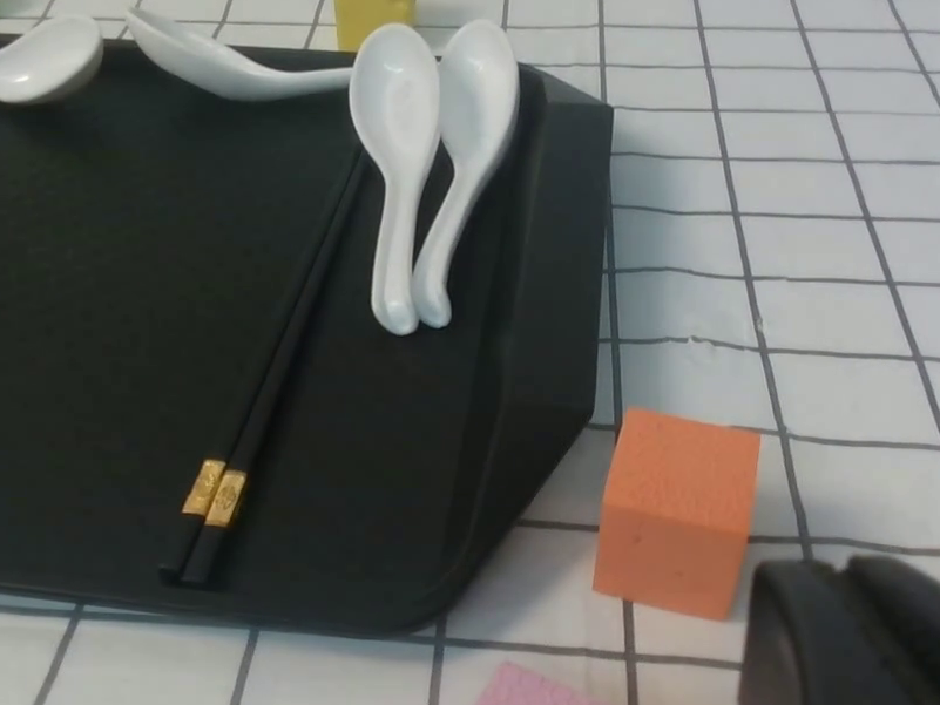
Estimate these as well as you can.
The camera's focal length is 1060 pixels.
In a per-half count of items, which half's total, right or left, does the orange cube @ 678,493 not add to? Answer: left
Would a gripper entering from the left border of the photo reach the orange cube @ 678,493 sooner than one entering from the right border? Answer: no
